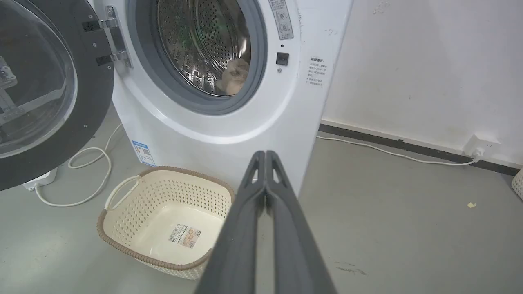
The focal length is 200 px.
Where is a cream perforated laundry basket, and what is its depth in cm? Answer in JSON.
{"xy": [160, 226], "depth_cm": 60.1}
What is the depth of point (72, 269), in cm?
50.1
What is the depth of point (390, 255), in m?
0.566
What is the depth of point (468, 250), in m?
0.575
